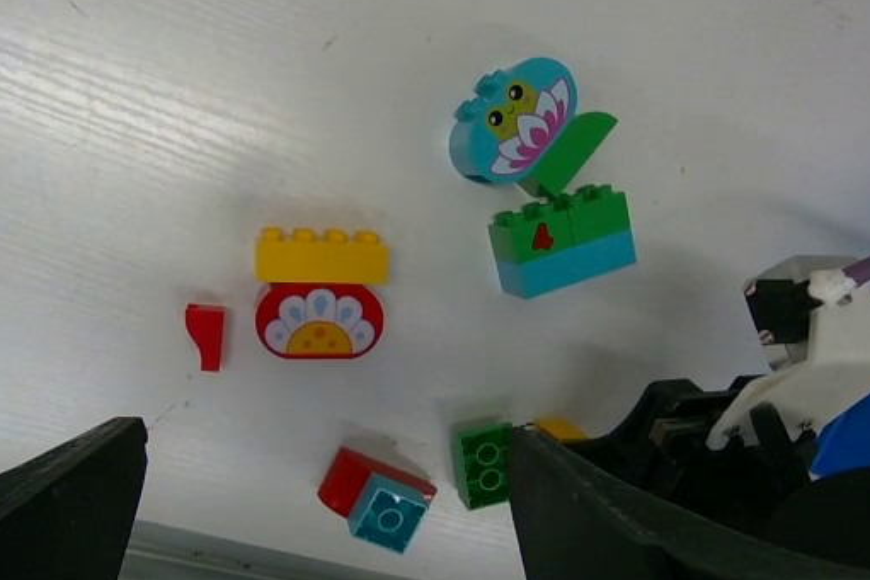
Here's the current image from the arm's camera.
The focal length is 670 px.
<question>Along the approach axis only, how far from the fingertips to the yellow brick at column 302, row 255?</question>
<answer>about 0.161 m</answer>
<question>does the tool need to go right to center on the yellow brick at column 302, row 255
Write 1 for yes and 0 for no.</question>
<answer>0</answer>
